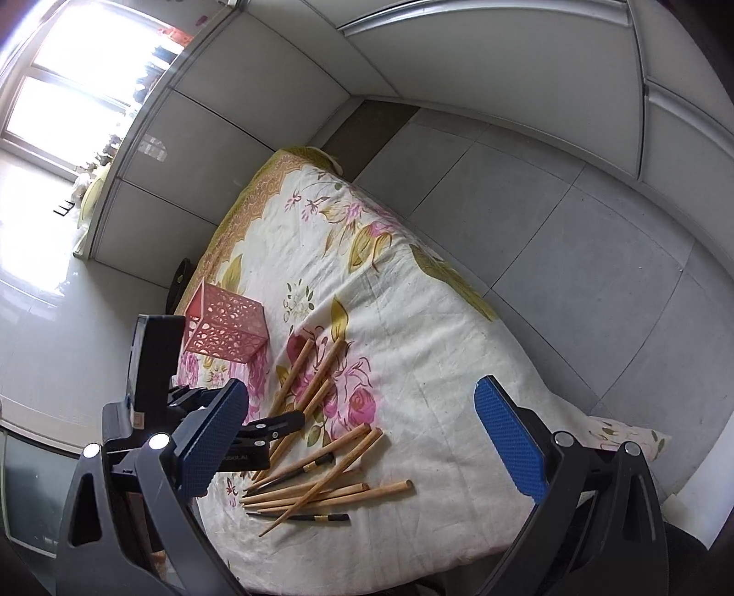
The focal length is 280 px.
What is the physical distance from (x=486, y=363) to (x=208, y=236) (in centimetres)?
123.7

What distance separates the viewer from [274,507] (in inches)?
10.38

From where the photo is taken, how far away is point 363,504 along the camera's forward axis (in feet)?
0.66

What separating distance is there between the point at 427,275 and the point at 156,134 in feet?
3.71

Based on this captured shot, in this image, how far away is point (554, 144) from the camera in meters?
0.43

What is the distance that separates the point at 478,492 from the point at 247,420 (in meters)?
0.31

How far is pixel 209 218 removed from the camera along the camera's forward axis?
1048 millimetres

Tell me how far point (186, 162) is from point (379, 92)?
77.6 centimetres

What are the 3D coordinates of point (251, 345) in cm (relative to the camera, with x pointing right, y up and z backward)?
(-15.0, -5.8, -36.3)

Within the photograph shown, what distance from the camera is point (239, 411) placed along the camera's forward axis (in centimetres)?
10.2

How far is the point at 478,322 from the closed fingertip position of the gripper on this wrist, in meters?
0.11

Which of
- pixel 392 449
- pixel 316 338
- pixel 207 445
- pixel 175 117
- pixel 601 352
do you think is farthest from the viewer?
pixel 175 117

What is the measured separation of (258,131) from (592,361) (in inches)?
49.31

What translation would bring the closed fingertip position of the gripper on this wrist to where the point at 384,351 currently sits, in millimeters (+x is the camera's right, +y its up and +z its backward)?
(18, -4, -110)

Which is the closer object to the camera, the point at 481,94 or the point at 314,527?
the point at 314,527

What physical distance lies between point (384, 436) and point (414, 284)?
0.13 m

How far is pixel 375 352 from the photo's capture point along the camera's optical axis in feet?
0.81

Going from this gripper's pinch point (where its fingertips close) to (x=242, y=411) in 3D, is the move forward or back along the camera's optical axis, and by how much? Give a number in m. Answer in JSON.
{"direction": "back", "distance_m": 0.024}

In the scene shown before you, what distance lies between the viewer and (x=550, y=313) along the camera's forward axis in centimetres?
41.9

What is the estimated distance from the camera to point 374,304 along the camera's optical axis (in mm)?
262

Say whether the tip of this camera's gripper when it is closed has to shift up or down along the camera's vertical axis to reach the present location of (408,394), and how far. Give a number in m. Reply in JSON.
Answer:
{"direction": "down", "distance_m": 0.034}

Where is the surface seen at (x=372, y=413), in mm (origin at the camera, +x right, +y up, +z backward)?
(9, -93, -227)

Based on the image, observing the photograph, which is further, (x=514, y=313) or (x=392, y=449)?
(x=514, y=313)

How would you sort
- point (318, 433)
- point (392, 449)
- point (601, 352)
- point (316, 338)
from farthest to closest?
1. point (601, 352)
2. point (316, 338)
3. point (318, 433)
4. point (392, 449)

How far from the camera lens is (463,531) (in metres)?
0.14

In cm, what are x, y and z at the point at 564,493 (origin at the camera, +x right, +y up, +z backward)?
(5.0, -4.6, -4.4)

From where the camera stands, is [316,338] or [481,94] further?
[481,94]
